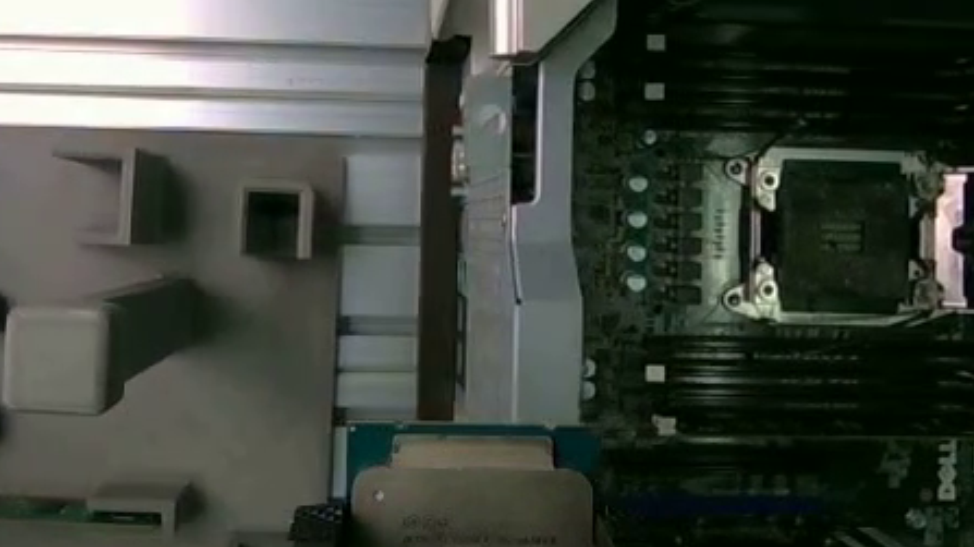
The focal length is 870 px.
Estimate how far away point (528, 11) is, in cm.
21.8
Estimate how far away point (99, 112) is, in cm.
37.8
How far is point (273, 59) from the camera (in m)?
0.382
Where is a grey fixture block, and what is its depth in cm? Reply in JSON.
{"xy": [75, 356], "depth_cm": 23.2}
